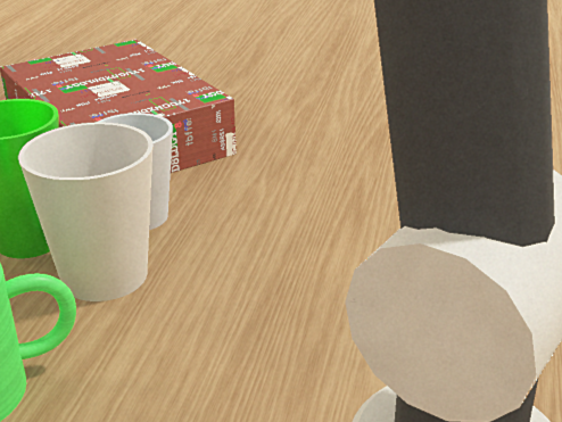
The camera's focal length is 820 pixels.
<question>I want to know how far point <87, 85> is from the camera.</question>
<answer>approximately 0.774 m</answer>
<question>What depth would a depth sensor at the camera report for the cup at <5, 168>?</question>
<answer>approximately 0.572 m</answer>
<question>What distance separates point <512, 369> from the camera?</question>
<answer>approximately 0.312 m</answer>
<question>Quick one: depth of point <431, 379>?</question>
<answer>approximately 0.339 m</answer>
